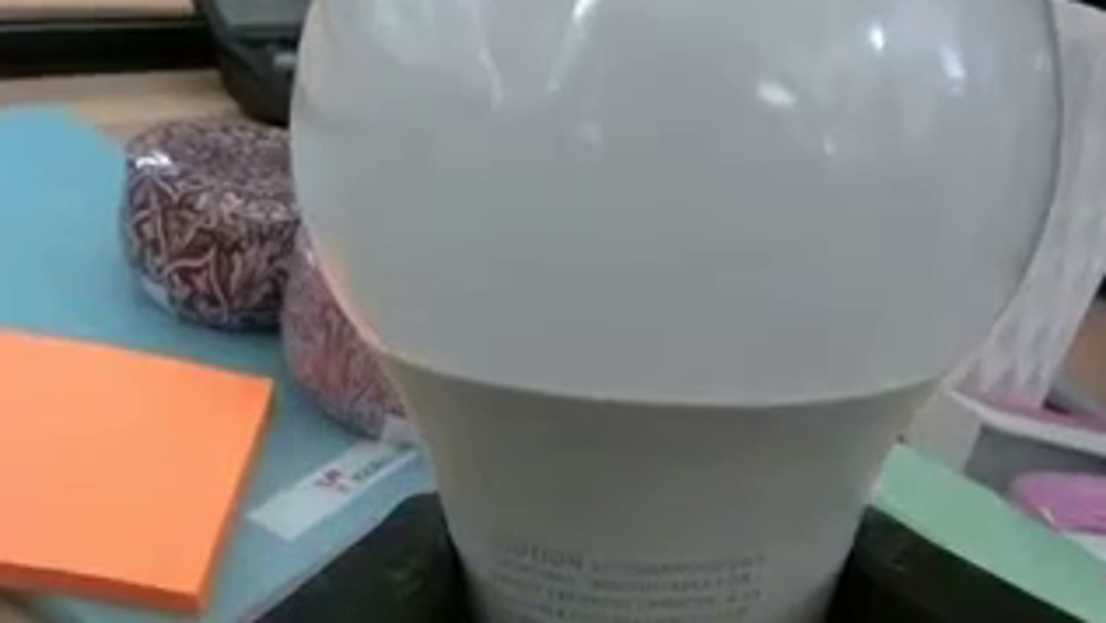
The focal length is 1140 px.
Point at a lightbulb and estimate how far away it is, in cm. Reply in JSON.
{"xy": [680, 71], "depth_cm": 6.4}
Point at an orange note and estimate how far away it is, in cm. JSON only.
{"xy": [36, 463], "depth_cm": 21.9}
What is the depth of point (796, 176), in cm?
6.5
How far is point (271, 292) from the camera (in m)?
0.281
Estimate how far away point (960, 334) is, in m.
0.072
